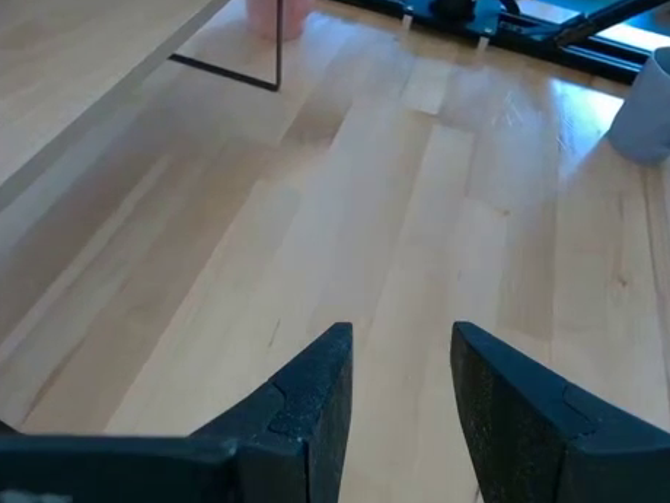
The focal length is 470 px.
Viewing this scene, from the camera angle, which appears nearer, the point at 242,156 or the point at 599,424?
the point at 599,424

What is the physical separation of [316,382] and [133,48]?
289 millimetres

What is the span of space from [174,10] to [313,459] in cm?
34.1

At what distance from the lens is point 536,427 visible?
2.51 inches

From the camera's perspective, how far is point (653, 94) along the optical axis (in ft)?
1.557

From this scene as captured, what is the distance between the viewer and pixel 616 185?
49.5 cm

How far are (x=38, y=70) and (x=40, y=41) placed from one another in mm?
30

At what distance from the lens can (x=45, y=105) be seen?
255mm

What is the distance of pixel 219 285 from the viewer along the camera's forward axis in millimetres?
374

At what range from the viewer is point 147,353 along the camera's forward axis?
335 millimetres

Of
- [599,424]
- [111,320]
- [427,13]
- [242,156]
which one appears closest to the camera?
[599,424]

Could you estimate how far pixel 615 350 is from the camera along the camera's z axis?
37.4cm

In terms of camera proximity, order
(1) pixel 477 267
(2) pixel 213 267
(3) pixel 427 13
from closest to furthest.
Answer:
(2) pixel 213 267
(1) pixel 477 267
(3) pixel 427 13

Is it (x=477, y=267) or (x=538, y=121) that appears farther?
(x=538, y=121)

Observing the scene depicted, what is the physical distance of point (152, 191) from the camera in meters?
0.423

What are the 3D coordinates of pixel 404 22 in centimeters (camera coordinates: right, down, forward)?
(9.5, -31.2, 64.1)

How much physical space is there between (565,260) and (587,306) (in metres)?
0.050

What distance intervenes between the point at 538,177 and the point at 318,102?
9.88 inches

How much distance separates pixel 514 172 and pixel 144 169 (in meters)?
0.366

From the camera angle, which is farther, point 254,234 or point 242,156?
point 242,156

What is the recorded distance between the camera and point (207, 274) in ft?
1.240

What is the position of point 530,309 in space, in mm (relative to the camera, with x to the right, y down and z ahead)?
(165, 49, 389)

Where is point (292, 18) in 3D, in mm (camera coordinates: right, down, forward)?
(-51, -278, 566)
